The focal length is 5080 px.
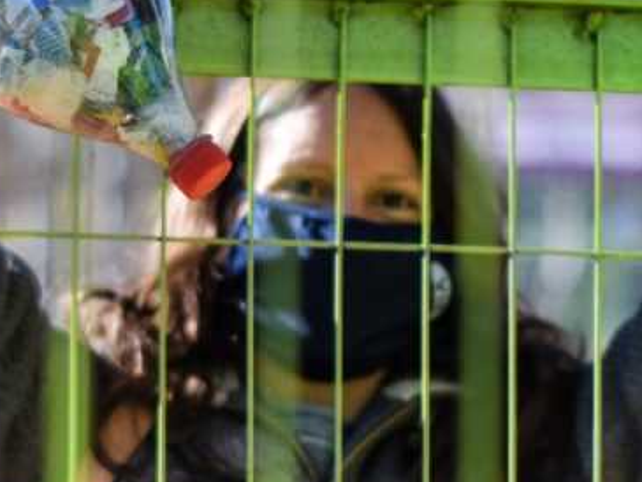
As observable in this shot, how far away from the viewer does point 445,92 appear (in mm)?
6818

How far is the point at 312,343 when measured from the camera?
5.77m

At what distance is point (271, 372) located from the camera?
5.75m

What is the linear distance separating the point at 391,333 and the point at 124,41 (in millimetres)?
2446

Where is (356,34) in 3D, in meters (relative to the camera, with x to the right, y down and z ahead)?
(0.03, -0.16, 3.91)

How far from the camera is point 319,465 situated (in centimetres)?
560

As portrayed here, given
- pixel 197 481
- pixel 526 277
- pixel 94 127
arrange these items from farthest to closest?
1. pixel 526 277
2. pixel 197 481
3. pixel 94 127

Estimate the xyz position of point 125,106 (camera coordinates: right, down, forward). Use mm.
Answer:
(-127, -87, 3302)

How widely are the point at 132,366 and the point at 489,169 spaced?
109 cm

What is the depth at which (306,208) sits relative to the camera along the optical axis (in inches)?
218

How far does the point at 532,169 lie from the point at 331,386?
6640 millimetres

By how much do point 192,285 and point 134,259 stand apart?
2.87m

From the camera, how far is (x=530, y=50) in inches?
156

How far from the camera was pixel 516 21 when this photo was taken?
3931 millimetres

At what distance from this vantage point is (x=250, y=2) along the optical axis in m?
3.87

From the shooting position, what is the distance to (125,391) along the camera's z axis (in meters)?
5.69

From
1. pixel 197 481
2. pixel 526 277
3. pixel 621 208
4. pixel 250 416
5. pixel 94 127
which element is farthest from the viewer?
pixel 621 208

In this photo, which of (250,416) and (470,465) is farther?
(470,465)

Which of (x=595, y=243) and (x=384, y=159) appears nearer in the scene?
(x=595, y=243)

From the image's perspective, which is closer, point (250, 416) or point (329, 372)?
point (250, 416)

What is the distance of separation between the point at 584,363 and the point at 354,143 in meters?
0.46

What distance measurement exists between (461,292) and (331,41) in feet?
6.73

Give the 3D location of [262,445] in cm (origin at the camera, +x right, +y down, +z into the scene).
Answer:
(-6, 22, 552)
